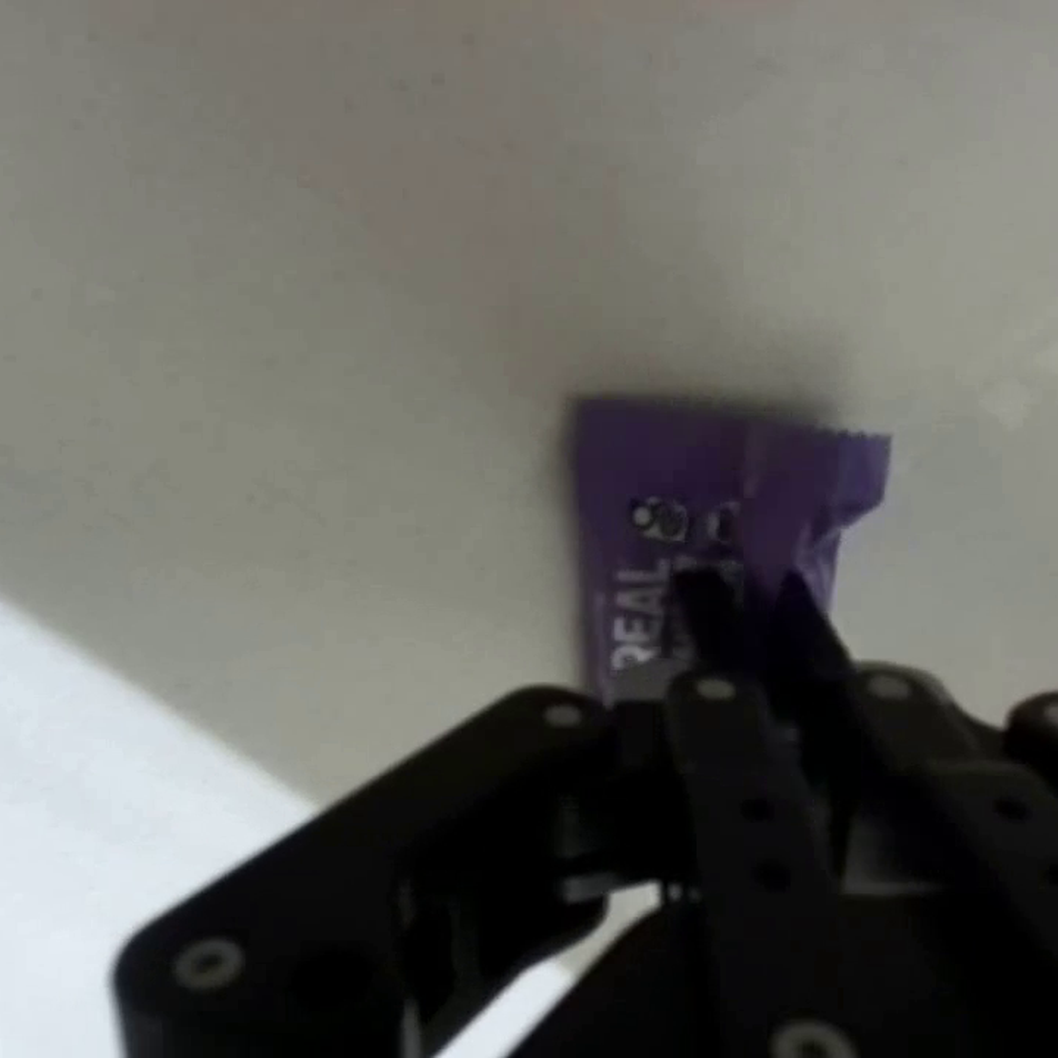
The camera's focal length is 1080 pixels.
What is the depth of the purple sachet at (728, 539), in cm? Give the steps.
Actual size: about 4.2 cm
Edge pixels: (575, 550), (842, 532)
Apparent size = sqrt((842 - 575)^2 + (550 - 532)^2) = 268 px
Distance = focal length * actual size / apparent size = 1080 * 4.2 / 268 = 16.9 cm
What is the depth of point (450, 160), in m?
0.153
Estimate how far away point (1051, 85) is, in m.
0.153
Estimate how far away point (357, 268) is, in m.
0.158
